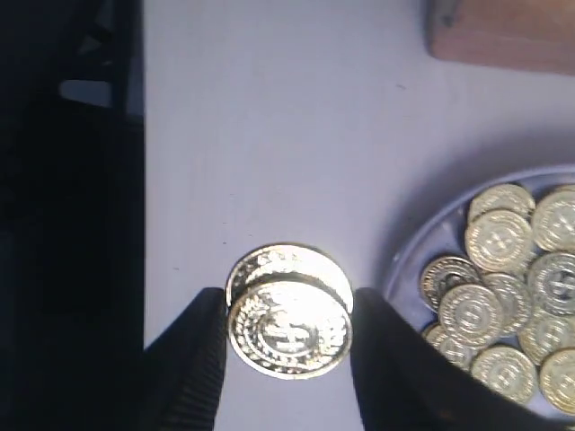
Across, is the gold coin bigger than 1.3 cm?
yes
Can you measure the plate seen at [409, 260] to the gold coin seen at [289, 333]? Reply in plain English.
The real-world distance between the plate and the gold coin is approximately 15.1 cm.
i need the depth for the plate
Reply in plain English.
In this image, the depth of the plate is roughly 24.9 cm.
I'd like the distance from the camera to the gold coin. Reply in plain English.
Relative to the camera, the gold coin sits at a depth of 11.4 cm.
